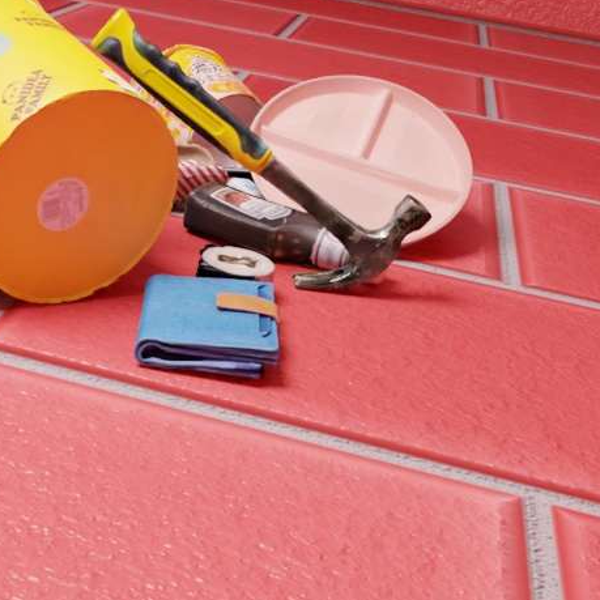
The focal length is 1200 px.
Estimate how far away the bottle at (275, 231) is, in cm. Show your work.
Edge pixels: (184, 206), (347, 253)
Physical size: about 16.0 cm
Size in pixels = sqrt((347 - 184)^2 + (253 - 206)^2) = 170 px
Depth = focal length * physical size / size in pixels = 1200 * 16.0 / 170 = 112.9 cm
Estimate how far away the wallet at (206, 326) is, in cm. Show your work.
Edge pixels: (138, 325), (278, 325)
Physical size: about 10.6 cm
Size in pixels = 278 - 138 = 140 px
Depth = focal length * physical size / size in pixels = 1200 * 10.6 / 140 = 90.9 cm
